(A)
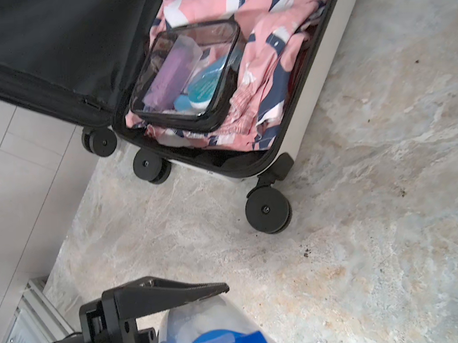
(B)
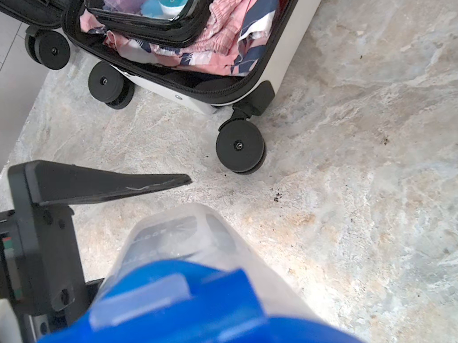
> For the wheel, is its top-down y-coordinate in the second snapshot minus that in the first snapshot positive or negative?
Negative
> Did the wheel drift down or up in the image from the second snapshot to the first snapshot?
Down
